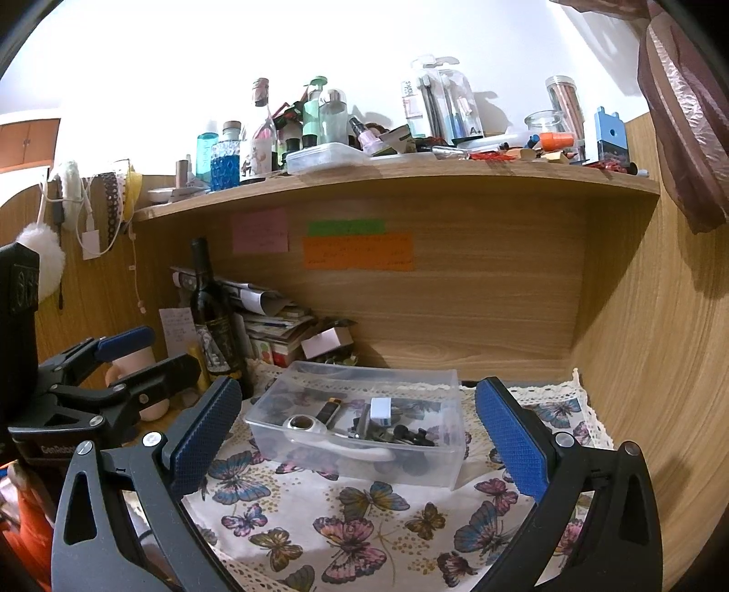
Say the depth of point (578, 274). In cm, please.
Answer:
around 37.2 centimeters
What distance is point (264, 463) from the camera at, in cm?
Answer:
around 31.2 centimeters
Is the camera more than 60 centimeters away from point (400, 483)? Reply YES or NO.
Answer:
NO
What distance separates point (164, 114) from point (264, 463), in cm?
Answer:
around 93.5 centimeters
Given point (164, 114) and point (144, 361), return the one closer to the camera.
Answer:
point (144, 361)
Say the depth of point (250, 486). In cm, please.
Answer:
around 27.2 centimeters
What distance is point (422, 333) from the camera at, in cm?
Answer:
around 49.7 centimeters
